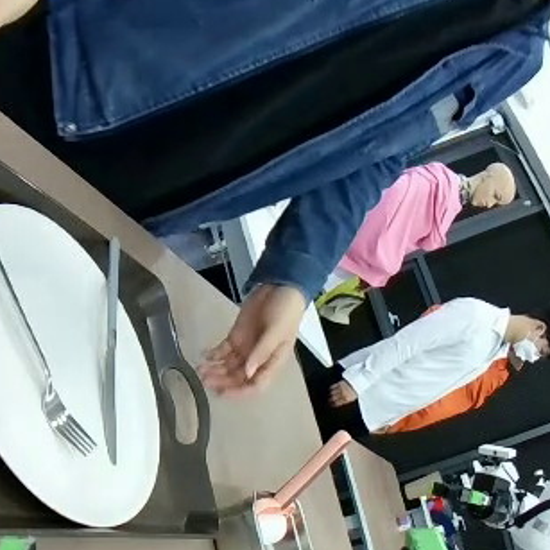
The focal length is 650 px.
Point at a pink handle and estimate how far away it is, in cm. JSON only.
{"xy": [343, 439], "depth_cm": 69.3}
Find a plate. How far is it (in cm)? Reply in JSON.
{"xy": [60, 283], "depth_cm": 51.4}
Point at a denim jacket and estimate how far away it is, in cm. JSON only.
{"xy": [163, 15], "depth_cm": 56.2}
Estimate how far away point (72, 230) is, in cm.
56.0
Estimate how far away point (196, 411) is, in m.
0.736
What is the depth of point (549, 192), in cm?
403.7
